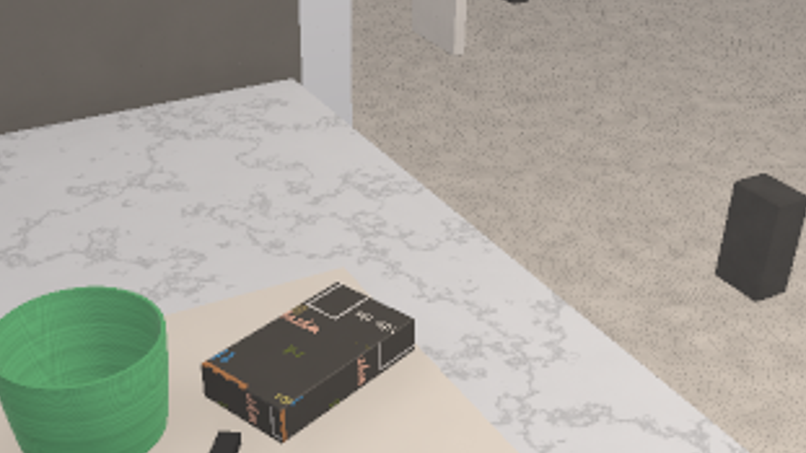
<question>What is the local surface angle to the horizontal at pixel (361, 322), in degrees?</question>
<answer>0 deg.</answer>
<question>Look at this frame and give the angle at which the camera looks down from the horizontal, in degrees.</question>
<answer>30 deg.</answer>
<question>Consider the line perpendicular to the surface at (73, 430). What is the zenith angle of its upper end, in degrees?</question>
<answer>85 deg.</answer>
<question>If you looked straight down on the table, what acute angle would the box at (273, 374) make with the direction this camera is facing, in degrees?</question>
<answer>39 deg.</answer>
